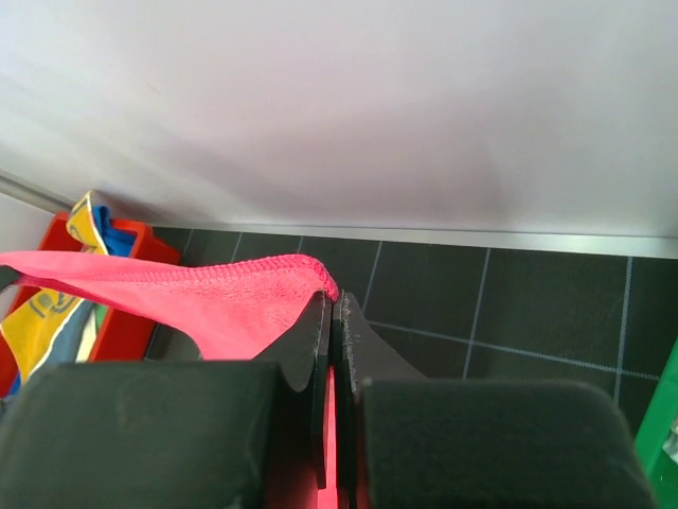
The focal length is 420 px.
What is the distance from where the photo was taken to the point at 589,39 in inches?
6.72

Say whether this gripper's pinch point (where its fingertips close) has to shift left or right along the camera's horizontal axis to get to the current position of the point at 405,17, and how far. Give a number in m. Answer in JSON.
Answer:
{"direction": "right", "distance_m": 0.032}

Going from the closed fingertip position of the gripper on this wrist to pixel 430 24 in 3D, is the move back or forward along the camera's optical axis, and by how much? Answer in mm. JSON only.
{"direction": "forward", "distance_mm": 35}

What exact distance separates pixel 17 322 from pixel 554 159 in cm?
75.0

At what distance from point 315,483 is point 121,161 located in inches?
18.33

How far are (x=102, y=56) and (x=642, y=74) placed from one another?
0.307 metres

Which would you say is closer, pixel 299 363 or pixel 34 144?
pixel 299 363

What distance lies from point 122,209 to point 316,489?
0.681 m

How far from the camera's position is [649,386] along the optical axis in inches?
10.89

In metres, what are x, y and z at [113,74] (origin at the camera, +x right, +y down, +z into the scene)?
(-0.158, -0.125, 0.287)

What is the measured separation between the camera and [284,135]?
0.308 metres

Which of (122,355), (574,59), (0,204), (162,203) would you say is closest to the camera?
(574,59)

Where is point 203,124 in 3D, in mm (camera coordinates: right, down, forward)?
(-107, -101, 323)

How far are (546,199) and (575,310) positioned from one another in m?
0.090

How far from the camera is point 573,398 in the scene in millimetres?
33

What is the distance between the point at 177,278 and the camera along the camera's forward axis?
17.0cm

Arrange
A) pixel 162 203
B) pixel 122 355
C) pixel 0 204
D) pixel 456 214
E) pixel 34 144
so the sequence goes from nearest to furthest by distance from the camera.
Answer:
pixel 456 214 < pixel 34 144 < pixel 122 355 < pixel 162 203 < pixel 0 204

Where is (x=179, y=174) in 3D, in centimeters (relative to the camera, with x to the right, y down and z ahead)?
(-17.2, -8.5, 44.1)

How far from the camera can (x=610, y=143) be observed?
226 millimetres

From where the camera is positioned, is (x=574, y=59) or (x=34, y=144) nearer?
(x=574, y=59)

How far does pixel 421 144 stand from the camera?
27.5 cm

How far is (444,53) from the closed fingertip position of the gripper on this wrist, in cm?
13.4

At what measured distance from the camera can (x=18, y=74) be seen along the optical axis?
32.1cm

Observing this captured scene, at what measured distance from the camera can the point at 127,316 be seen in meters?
0.521

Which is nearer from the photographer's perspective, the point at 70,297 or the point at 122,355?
the point at 122,355

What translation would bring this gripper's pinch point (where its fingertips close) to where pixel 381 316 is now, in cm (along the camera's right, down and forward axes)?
(4.2, 4.2, 25.0)

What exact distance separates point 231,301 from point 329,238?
30.1 cm
